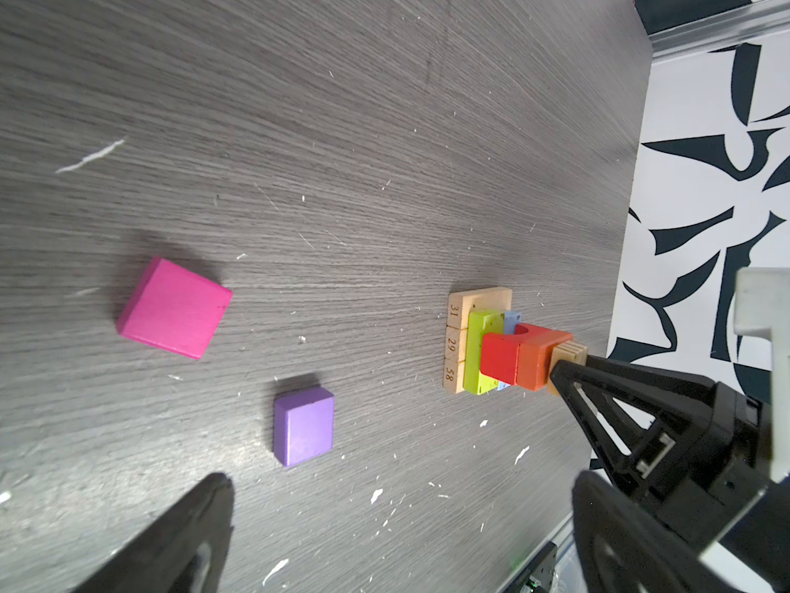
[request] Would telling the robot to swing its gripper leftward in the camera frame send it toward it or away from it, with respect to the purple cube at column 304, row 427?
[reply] toward it
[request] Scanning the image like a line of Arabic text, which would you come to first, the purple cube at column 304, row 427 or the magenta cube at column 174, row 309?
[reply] the purple cube
